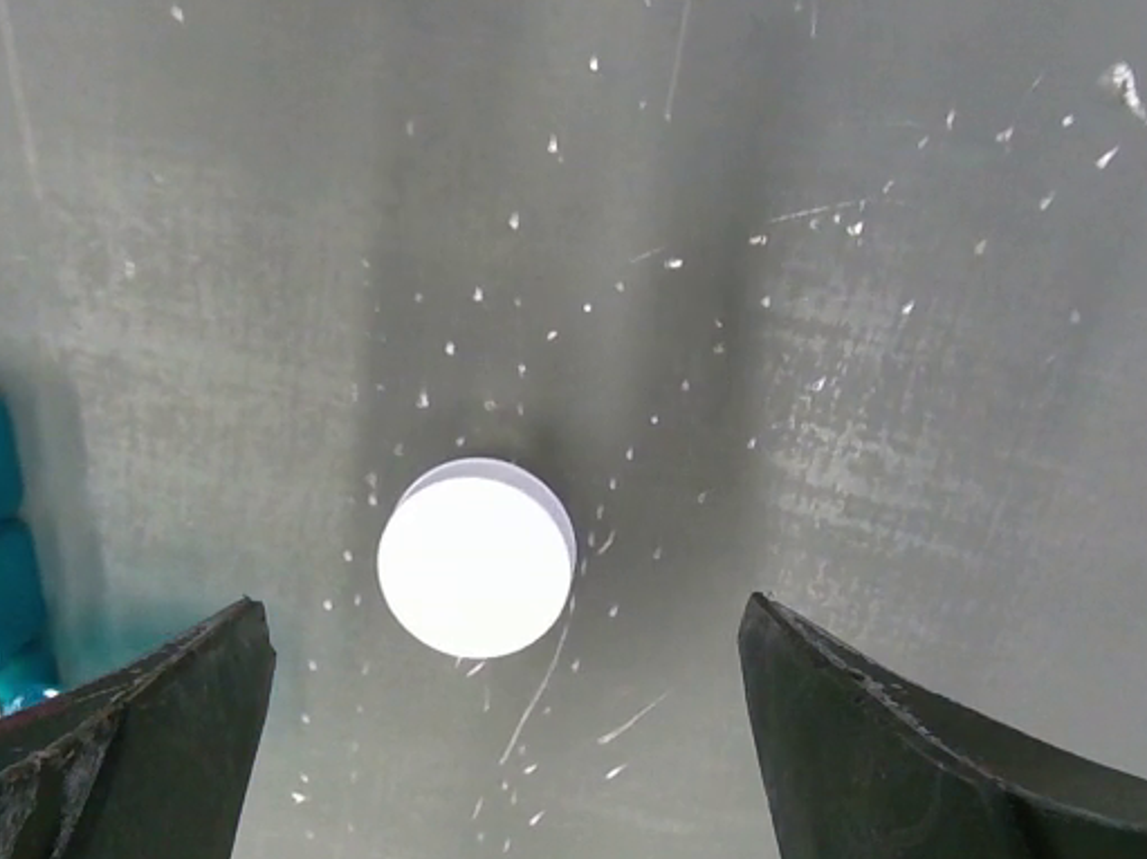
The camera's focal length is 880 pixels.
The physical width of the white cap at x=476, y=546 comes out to 38 mm.
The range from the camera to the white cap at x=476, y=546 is 175 mm.
